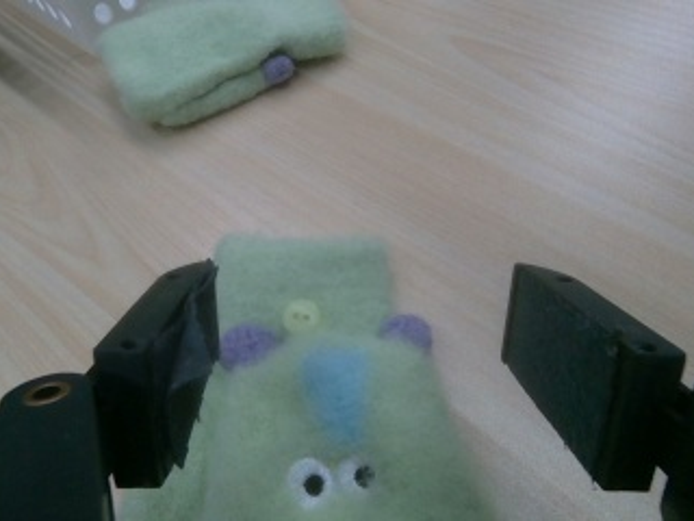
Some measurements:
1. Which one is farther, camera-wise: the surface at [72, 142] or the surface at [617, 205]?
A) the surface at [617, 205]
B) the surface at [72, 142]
B) the surface at [72, 142]
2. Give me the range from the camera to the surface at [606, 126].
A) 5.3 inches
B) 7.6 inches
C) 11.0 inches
B) 7.6 inches
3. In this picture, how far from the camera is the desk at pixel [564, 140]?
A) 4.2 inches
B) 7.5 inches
B) 7.5 inches
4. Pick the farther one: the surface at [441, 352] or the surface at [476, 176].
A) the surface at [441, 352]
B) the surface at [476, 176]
B) the surface at [476, 176]
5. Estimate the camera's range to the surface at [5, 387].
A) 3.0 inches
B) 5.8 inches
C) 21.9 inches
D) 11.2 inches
B) 5.8 inches
